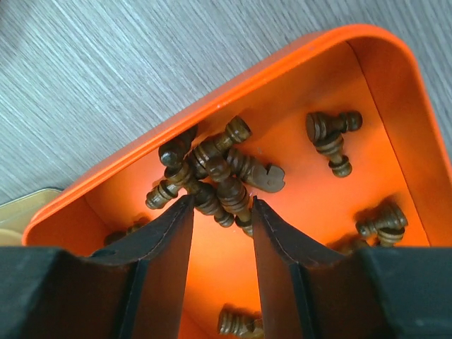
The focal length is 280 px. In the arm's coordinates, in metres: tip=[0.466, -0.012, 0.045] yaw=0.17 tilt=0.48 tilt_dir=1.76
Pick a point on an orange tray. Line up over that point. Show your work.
Orange tray: at (355, 66)
Spot straight below the gripper: (222, 199)
Offset right in the picture ~ 0.068 m
Offset up in the picture ~ 0.070 m
Picture right, in the arm's axes = (cos(yaw), sin(yaw)) = (cos(0.17), sin(0.17)) = (0.986, 0.169)
Picture up, in the arm's axes = (-sin(yaw), cos(yaw)) = (-0.169, 0.986)
Move = offset right * picture right + offset up * picture up = 0.068 * (0.986, 0.169) + 0.070 * (-0.169, 0.986) = (0.055, 0.081) m
New position = tip + move = (0.466, -0.012) + (0.055, 0.081) = (0.521, 0.069) m
Length of the move = sqrt(0.055**2 + 0.081**2) = 0.098 m
Lined up already (within 0.02 m)? 0.098 >= 0.02, so no
